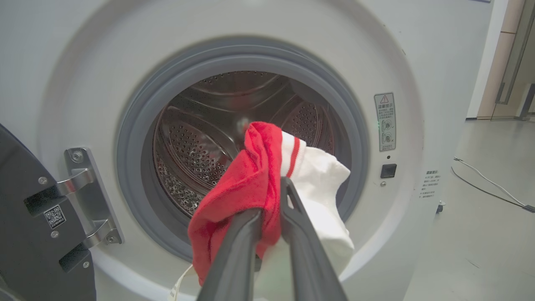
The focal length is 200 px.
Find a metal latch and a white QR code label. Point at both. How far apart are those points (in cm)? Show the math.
Metal latch: pixel (82, 187), depth ≈ 19.8 cm
White QR code label: pixel (54, 215), depth ≈ 17.1 cm
Gap in the image plane ≈ 2.1 cm
Depth gap = 19.8 - 17.1 = 2.7 cm
Total distance = √(gap in the image plane² + depth gap²) = √(2.1² + 2.7²) = 3.4 cm
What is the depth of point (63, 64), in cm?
16.7
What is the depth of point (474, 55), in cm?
21.2
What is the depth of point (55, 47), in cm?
16.0
